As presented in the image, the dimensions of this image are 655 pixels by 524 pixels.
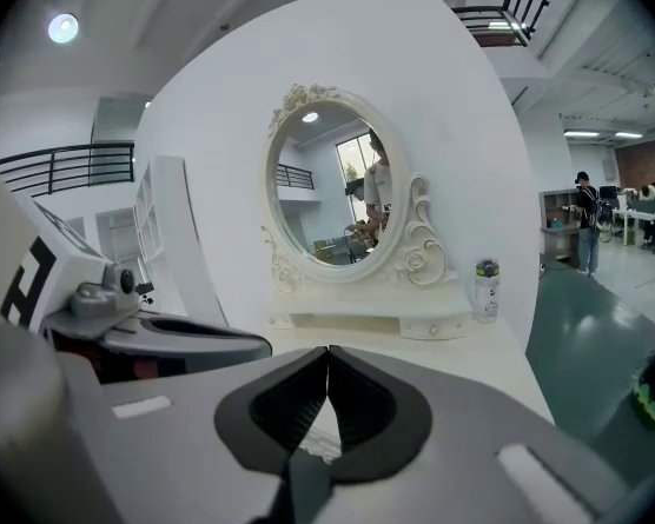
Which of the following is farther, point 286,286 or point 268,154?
point 286,286

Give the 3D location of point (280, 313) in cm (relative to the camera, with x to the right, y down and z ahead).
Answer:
(-17.0, 18.9, 62.3)

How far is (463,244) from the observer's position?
0.405 meters

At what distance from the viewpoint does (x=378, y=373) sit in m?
0.068

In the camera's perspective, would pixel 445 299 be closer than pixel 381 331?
Yes

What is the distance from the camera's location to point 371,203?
518 millimetres

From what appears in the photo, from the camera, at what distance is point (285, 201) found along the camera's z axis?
26.23 inches

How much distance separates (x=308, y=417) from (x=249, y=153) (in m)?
0.862

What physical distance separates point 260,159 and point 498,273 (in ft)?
2.837

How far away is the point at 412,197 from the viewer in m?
0.425

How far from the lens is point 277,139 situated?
0.566 metres

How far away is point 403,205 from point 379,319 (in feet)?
1.198

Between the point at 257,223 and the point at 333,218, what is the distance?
345 millimetres

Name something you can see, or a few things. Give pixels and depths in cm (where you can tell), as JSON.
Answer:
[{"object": "oval mirror", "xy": [326, 186]}, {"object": "small bottle", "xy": [485, 287], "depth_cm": 35.2}]

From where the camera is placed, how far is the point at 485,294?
35.3cm

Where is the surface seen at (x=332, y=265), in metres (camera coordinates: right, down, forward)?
(0.019, 0.013, 0.633)

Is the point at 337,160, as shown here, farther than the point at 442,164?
Yes

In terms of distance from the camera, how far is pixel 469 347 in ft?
1.047
